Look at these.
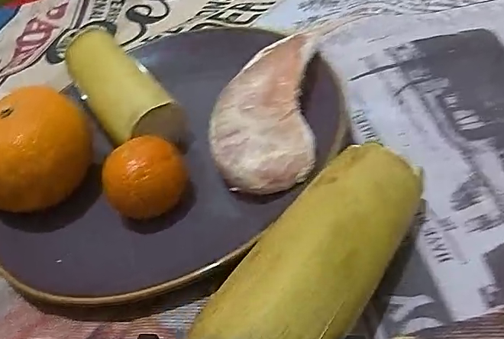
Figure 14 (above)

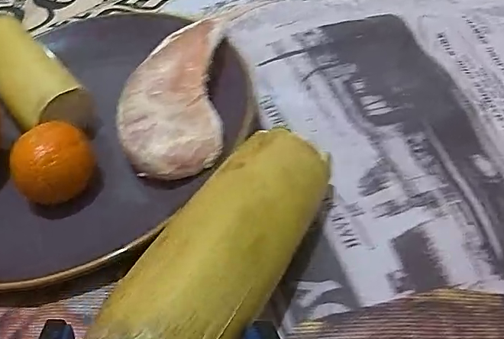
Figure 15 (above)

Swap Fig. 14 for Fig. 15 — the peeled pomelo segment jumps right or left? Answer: left
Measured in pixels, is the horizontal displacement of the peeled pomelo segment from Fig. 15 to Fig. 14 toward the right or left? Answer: right
